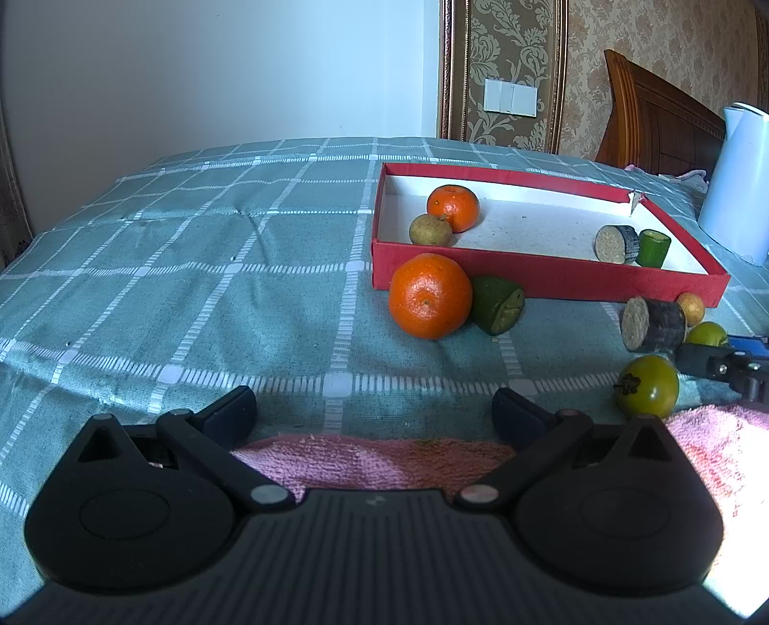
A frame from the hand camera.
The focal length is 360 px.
1. A gripper sweeps horizontally across the image from the left edge to the right edge. Which does it pass first, the orange at [431, 292] or the brighter green tomato at [647, 385]?
A: the brighter green tomato
B: the orange
B: the orange
2. A cursor meant for the brighter green tomato at [647, 385] was placed on the orange at [431, 292] by mistake. Which direction, as seen in this photo, corrects it: right or left?
A: left
B: right
B: right
